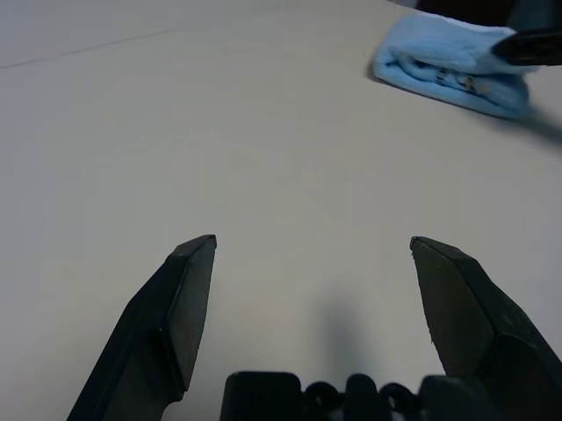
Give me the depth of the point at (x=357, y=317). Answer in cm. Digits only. 17.4
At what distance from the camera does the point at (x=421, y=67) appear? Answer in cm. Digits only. 37.3
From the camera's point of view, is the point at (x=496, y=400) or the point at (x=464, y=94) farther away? point at (x=464, y=94)
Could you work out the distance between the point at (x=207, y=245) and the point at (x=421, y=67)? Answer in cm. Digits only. 36.2
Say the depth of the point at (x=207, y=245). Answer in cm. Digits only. 10.7
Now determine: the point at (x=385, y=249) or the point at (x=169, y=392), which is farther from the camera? point at (x=385, y=249)
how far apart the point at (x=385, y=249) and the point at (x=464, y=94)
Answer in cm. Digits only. 25.2
